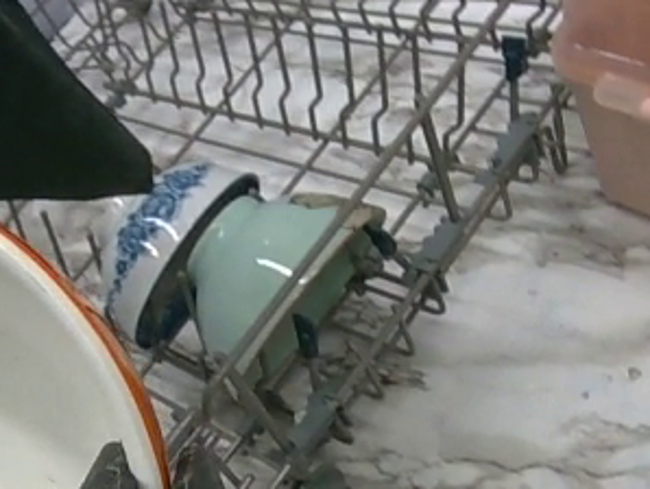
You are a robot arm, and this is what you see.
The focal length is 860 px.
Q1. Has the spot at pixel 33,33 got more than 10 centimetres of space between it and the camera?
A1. yes

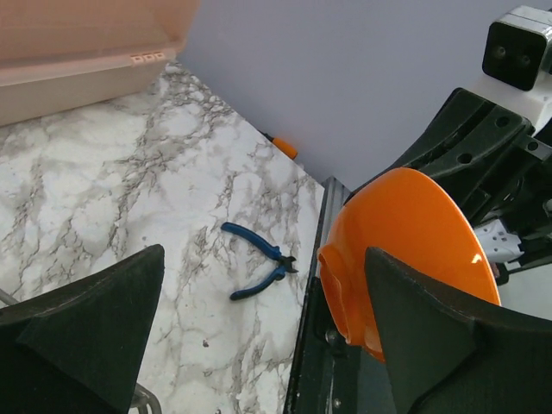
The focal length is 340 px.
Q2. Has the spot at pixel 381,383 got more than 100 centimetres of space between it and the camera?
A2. no

